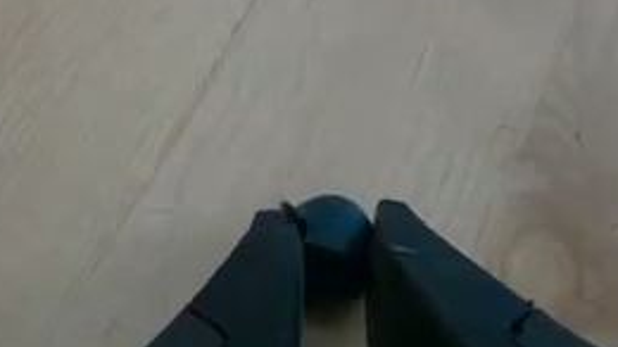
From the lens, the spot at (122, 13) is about 119 millimetres away.
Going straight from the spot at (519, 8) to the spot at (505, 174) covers 30 millimetres.
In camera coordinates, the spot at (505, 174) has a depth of 120 millimetres.
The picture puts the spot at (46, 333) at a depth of 103 millimetres.
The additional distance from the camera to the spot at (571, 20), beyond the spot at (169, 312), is 25 millimetres.
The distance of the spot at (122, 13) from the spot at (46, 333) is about 50 millimetres.
